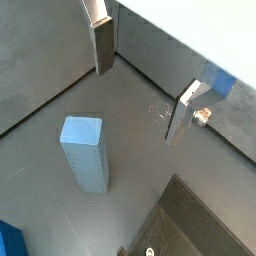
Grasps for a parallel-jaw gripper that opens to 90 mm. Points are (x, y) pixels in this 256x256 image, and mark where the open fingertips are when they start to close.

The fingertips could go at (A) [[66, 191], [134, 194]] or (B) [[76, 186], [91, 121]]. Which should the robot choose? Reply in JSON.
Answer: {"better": "B", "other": "misses"}

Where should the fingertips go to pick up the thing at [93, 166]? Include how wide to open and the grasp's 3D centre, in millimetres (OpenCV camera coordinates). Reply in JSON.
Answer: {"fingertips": [[51, 158], [120, 142]], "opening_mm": 81, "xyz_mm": [-45, 19, 187]}

